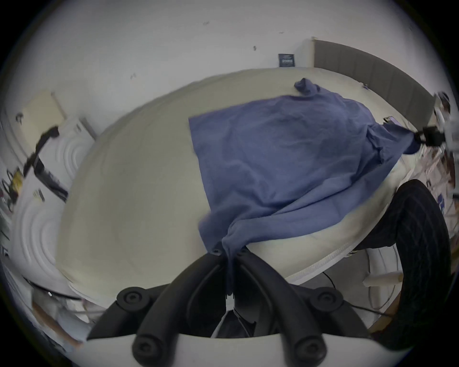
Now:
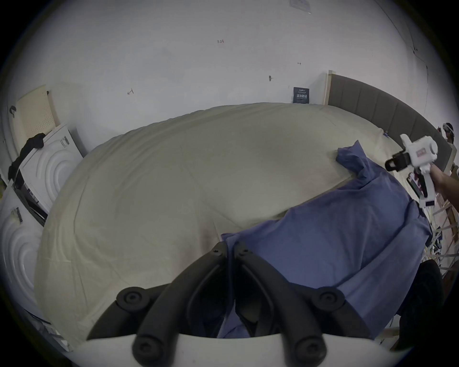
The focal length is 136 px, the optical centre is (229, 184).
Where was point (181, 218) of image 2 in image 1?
[183, 134]
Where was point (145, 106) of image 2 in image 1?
[146, 85]
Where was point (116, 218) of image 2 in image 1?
[137, 149]
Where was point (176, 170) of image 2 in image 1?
[179, 115]
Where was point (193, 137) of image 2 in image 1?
[190, 98]
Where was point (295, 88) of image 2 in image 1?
[279, 54]
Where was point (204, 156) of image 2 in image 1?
[199, 105]
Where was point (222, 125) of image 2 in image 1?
[212, 87]
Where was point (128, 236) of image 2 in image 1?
[147, 153]
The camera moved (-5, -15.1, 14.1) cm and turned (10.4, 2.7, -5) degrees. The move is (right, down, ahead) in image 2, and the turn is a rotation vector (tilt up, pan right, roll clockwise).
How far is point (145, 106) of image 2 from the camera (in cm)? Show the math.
Same point in image 1: (146, 85)
Lens distortion: too large to triangulate
Estimated depth ≈ 70.4 cm
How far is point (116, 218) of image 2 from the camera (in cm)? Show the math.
Same point in image 1: (137, 149)
Lens distortion: too large to triangulate
Estimated depth ≈ 23.5 cm
